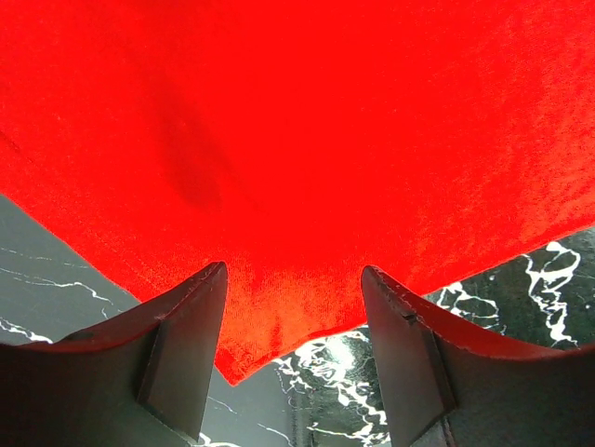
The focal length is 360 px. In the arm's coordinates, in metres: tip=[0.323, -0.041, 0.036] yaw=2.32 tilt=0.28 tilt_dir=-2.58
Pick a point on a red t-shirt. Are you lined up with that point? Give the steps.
Red t-shirt: pixel (307, 140)
Going straight down, the gripper lands at: (292, 237)
Offset right in the image: about 0.006 m
Offset up in the image: about 0.048 m
Image right, in the arm's axes = (cos(yaw), sin(yaw)) = (cos(2.32), sin(2.32)) = (-0.681, 0.732)
Image up, in the arm's axes = (-sin(yaw), cos(yaw)) = (-0.732, -0.681)
Move = offset right * image right + offset up * image up = 0.006 * (-0.681, 0.732) + 0.048 * (-0.732, -0.681) = (-0.039, -0.028) m
New position = tip + move = (0.323, -0.041) + (-0.039, -0.028) = (0.284, -0.069) m
Length of the move = sqrt((-0.039)^2 + (-0.028)^2) = 0.048 m
Lined up (within 0.02 m)? 0.048 >= 0.02, so no
